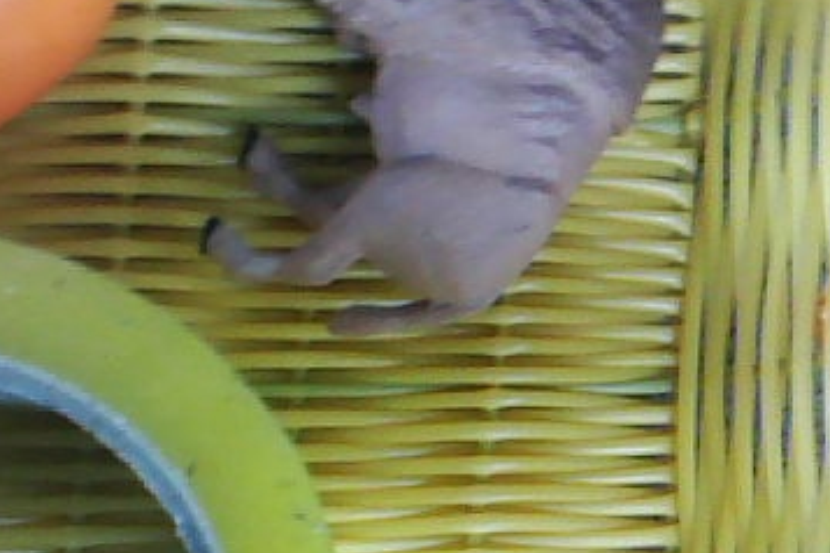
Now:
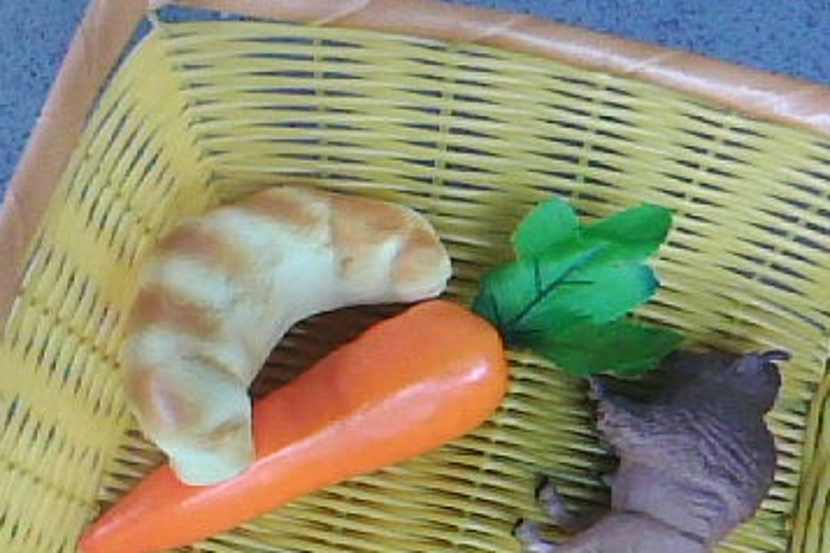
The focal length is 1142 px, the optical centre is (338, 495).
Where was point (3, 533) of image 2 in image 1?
out of view
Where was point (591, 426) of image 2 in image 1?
[315, 7]
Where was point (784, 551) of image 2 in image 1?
[693, 173]
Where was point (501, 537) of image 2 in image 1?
[189, 262]
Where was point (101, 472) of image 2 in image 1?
out of view
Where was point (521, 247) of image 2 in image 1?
out of view
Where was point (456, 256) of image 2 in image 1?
out of view
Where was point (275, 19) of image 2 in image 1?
out of view
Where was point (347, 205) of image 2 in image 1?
out of view
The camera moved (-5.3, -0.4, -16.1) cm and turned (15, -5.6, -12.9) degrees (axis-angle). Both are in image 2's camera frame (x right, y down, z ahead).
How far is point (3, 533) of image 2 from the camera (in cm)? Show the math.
In image 1: out of view, so can't triangulate
Depth ≈ 32.8 cm
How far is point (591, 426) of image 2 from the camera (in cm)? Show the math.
In image 1: (315, 7)
Lens distortion: small
Corrected for the turn = (315, 7) rotated by (-15, 5.6, 12.9) degrees = (495, 346)
Disparity in x = 495 - 591 = -96 px
Pixels from centre = 495 - 338 = 157 px
Depth = (focal length × move right - pixels from centre × move ahead) / disparity = (1142 × (-5.3) - 157 × (-16.1)) / (-96) = (-6052.6 - (-2527.7)) / (-96) = -3524.9 / (-96) = 36.7 cm
